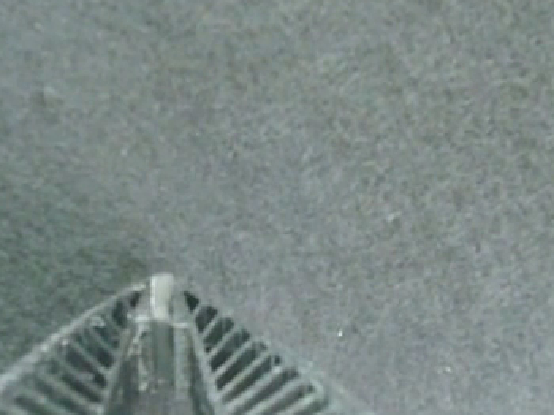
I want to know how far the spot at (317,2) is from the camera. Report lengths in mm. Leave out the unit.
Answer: 126
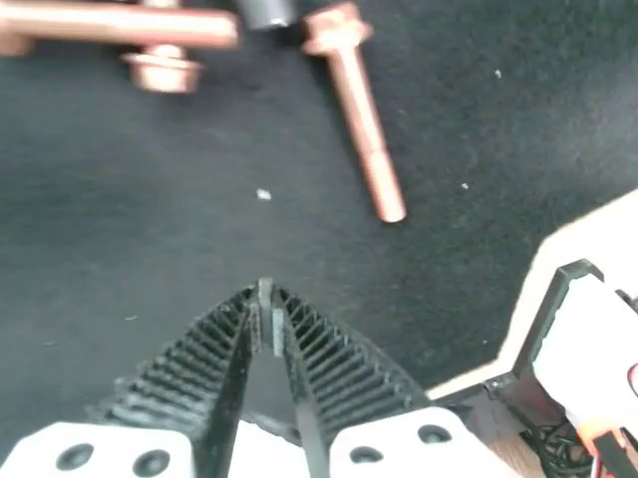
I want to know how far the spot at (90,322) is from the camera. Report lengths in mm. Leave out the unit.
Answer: 179
